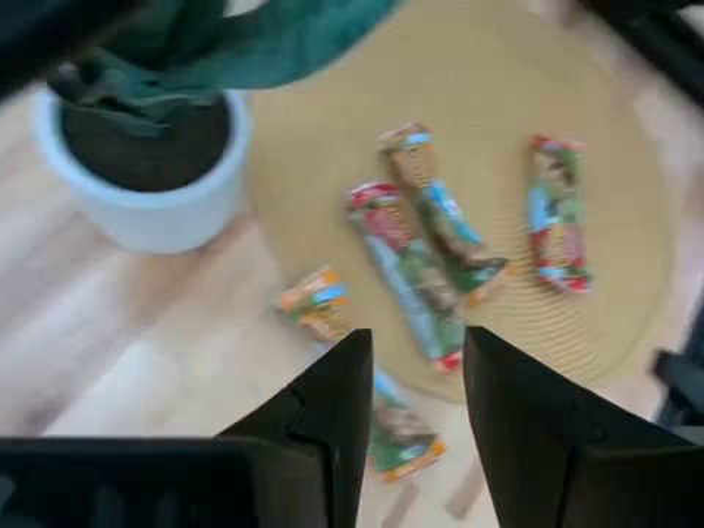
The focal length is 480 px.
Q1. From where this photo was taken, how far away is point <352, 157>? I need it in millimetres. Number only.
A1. 343

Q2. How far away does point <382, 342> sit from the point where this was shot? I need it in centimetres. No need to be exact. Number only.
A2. 31

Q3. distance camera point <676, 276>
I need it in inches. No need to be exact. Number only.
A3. 16

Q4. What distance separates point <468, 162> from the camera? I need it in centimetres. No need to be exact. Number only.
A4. 37

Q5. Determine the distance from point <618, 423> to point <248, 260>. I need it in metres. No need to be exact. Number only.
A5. 0.27

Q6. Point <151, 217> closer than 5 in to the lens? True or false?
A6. false

